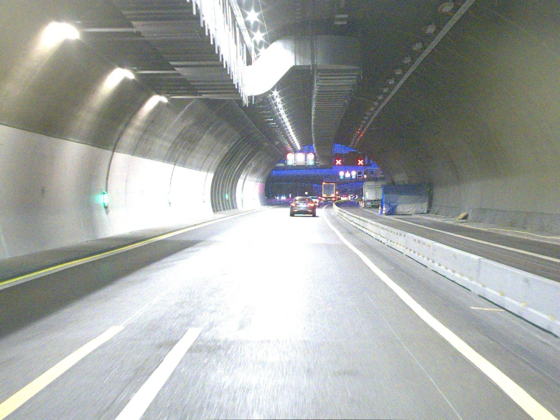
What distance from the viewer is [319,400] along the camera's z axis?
29.9 feet

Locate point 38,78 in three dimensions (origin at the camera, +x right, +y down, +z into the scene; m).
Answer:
(-5.33, -2.87, 26.55)

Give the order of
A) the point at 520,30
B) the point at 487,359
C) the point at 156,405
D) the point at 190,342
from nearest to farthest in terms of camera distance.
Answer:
the point at 156,405, the point at 487,359, the point at 190,342, the point at 520,30

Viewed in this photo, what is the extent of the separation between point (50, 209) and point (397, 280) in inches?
513

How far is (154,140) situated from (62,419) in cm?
4042

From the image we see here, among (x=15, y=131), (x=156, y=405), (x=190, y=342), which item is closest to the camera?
(x=156, y=405)

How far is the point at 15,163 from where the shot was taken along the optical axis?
27597 millimetres

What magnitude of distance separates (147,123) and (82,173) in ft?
27.9

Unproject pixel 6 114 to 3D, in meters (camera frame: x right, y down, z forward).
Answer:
(-5.84, -2.03, 25.71)

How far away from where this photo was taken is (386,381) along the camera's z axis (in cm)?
1001

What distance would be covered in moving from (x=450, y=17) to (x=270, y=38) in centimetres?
732

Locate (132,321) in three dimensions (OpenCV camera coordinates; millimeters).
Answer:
(-1828, 1370, 14907)

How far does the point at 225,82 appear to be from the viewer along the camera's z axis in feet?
127

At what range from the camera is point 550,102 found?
43434 mm

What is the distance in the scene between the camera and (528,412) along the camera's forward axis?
336 inches

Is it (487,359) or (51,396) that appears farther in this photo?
(487,359)

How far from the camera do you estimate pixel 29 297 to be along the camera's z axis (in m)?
18.0

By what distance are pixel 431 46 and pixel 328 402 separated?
39861 millimetres

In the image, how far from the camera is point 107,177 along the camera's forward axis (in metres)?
40.2

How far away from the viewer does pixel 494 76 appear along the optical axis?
47.8 metres

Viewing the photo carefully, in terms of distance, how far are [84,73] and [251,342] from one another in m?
18.7

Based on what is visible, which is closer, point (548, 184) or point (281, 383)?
point (281, 383)
